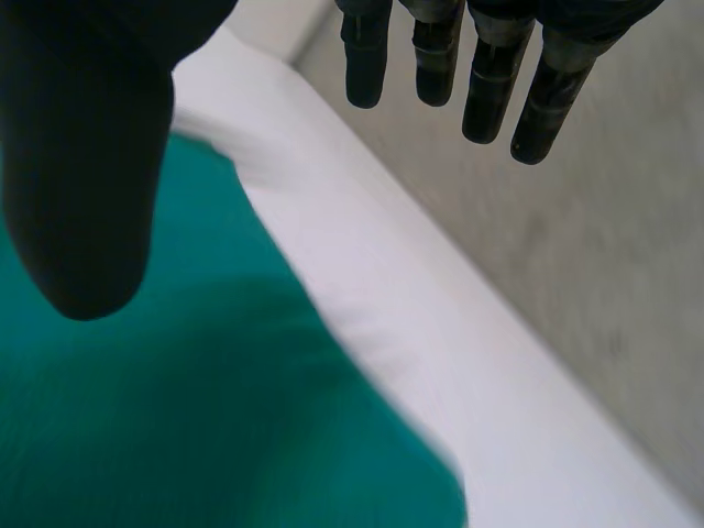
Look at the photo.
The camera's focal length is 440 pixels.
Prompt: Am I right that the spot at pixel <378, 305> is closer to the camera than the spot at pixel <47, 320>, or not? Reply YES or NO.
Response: NO

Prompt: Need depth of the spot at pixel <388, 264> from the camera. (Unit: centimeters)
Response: 43.7

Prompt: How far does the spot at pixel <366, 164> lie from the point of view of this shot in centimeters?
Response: 67.1

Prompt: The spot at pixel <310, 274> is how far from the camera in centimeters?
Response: 33.3

